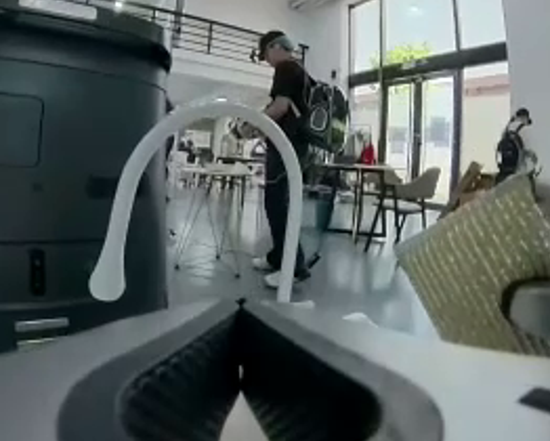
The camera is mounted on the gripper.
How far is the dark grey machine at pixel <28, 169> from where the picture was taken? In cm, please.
Depth: 43.9 cm.

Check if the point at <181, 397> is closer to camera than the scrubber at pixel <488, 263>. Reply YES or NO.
YES

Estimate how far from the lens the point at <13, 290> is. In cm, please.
46.2 cm or so.

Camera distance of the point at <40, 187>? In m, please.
Maybe 0.461 m.

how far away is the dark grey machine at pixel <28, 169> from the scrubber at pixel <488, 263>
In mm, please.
roughly 607 mm

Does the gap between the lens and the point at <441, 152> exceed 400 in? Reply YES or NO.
NO

